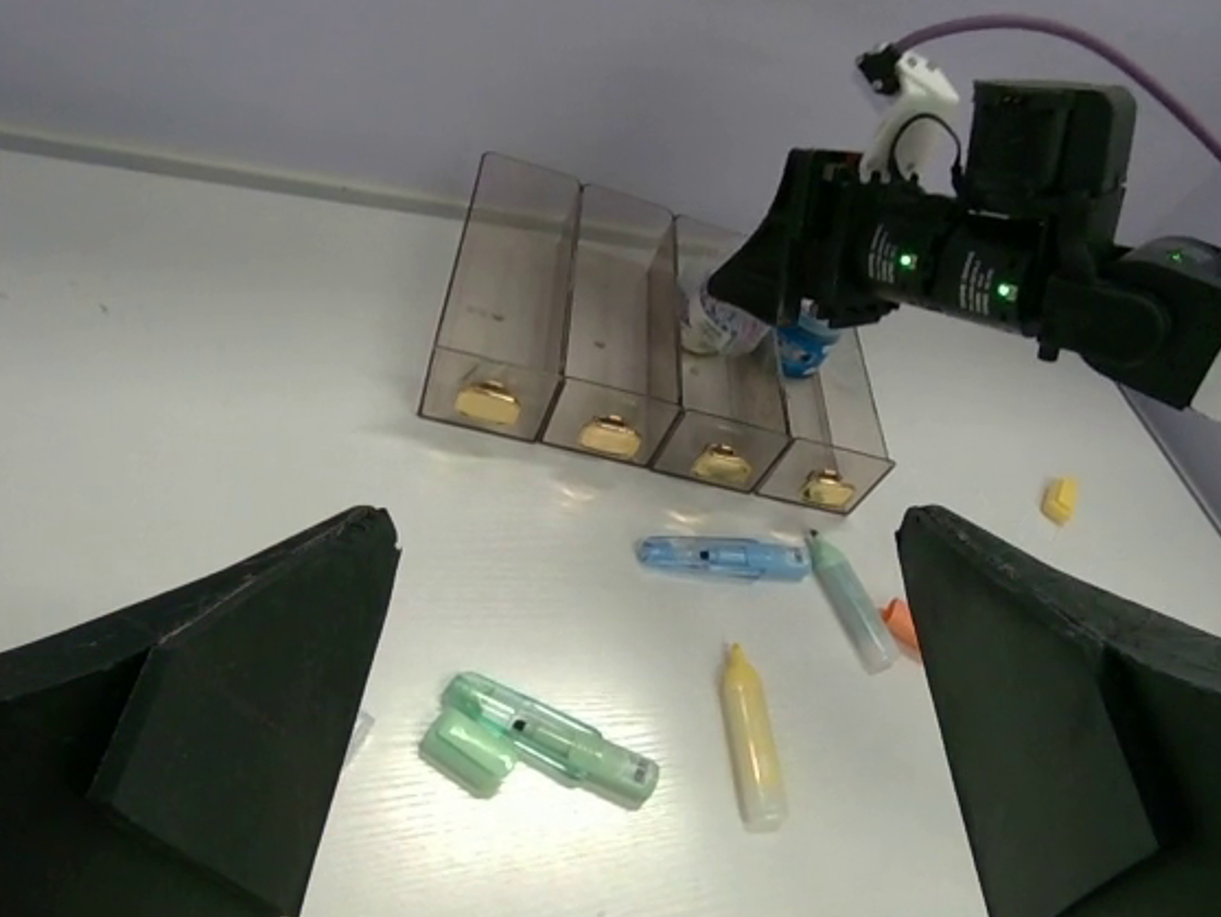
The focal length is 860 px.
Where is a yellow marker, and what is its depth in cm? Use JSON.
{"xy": [742, 690], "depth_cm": 49.3}
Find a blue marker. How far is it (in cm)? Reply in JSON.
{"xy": [703, 556], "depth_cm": 54.8}
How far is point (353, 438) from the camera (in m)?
0.511
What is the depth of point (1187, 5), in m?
0.727
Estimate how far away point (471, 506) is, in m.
0.514
